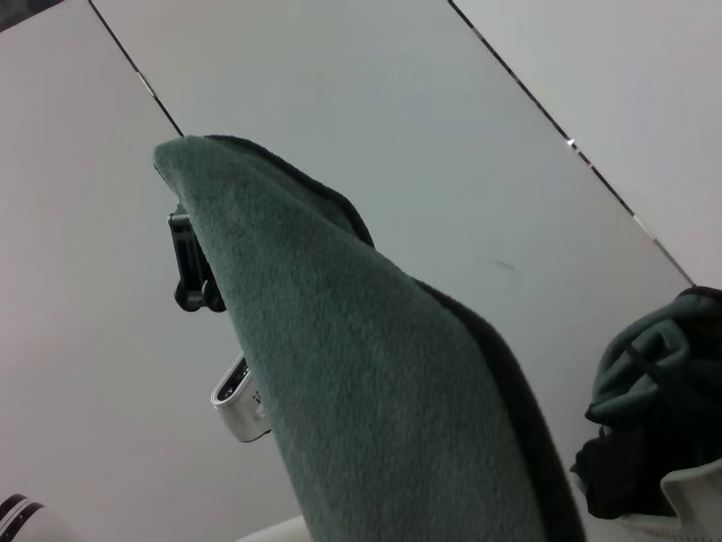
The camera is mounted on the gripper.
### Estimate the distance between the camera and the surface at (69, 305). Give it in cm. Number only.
82.0

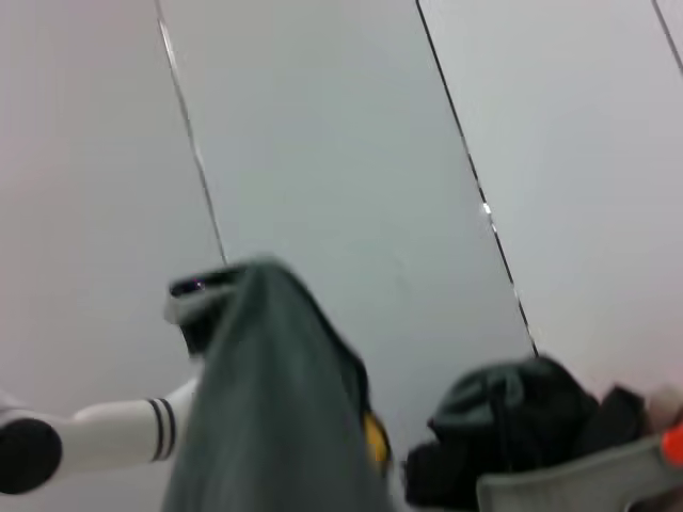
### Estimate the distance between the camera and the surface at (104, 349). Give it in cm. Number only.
79.4

